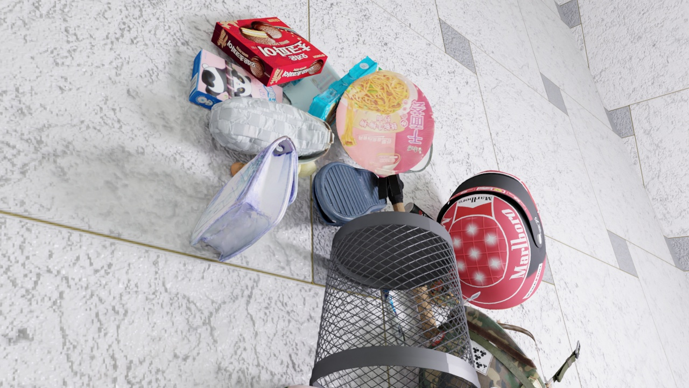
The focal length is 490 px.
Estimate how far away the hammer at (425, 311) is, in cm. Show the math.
Edge pixels: (386, 176), (438, 334)
Physical size parallel to the image plane ≈ 30.1 cm
Apparent size = sqrt((438 - 386)^2 + (334 - 176)^2) = 166 px
Depth = focal length * physical size / apparent size = 490 * 30.1 / 166 = 88.8 cm
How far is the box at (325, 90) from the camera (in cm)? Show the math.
Edge pixels: (367, 56), (314, 116)
Physical size parallel to the image plane ≈ 14.9 cm
Apparent size = sqrt((367 - 314)^2 + (116 - 56)^2) = 80 px
Depth = focal length * physical size / apparent size = 490 * 14.9 / 80 = 91.3 cm
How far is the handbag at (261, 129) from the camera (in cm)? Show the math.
Edge pixels: (211, 109), (326, 152)
Physical size parallel to the image plane ≈ 18.6 cm
Apparent size = sqrt((326 - 211)^2 + (152 - 109)^2) = 123 px
Depth = focal length * physical size / apparent size = 490 * 18.6 / 123 = 74.1 cm
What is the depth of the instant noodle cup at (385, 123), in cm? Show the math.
Edge pixels: (384, 70), (384, 177)
Physical size parallel to the image plane ≈ 19.1 cm
Apparent size = 177 - 70 = 107 px
Depth = focal length * physical size / apparent size = 490 * 19.1 / 107 = 87.5 cm
